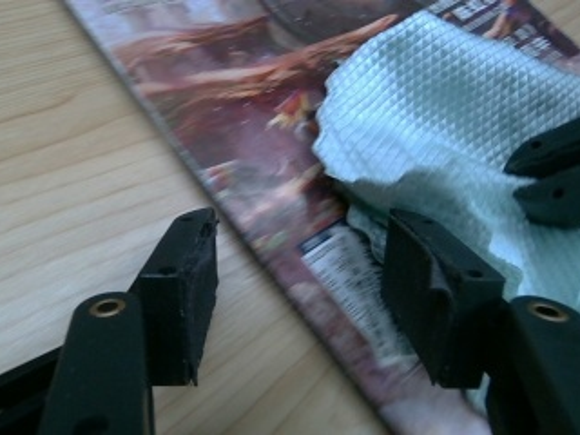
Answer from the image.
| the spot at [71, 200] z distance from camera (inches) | 4.3 |
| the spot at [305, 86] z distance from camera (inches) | 5.8 |
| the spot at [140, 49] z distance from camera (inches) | 5.5 |
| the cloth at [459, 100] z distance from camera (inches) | 4.9 |
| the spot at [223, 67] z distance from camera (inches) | 5.6 |
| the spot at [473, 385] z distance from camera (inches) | 2.9 |
